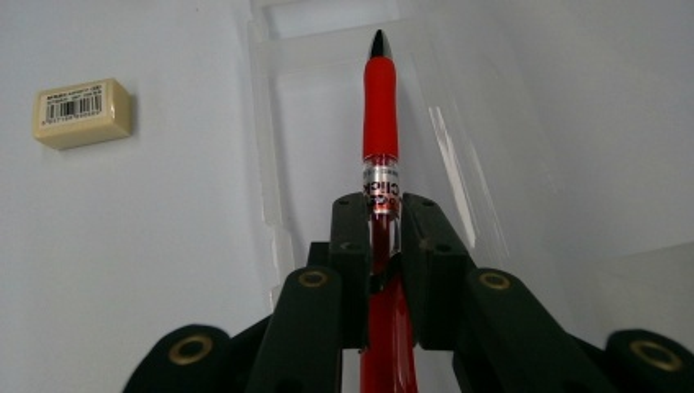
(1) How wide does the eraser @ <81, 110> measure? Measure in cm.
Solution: 2 cm
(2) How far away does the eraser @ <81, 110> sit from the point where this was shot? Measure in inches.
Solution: 6 in
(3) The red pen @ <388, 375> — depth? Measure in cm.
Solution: 8 cm
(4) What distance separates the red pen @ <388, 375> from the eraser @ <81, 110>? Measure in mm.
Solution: 154 mm
